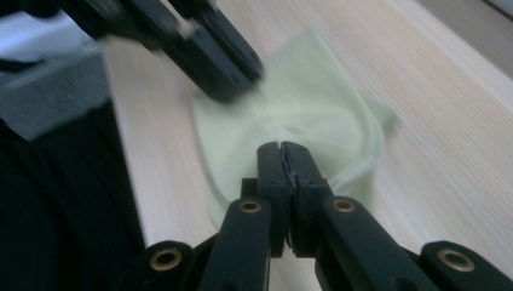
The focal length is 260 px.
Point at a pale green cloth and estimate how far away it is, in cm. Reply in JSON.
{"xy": [305, 108], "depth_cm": 14.4}
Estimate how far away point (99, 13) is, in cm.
9.8
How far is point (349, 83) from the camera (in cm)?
15.1
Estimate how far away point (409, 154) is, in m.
0.130
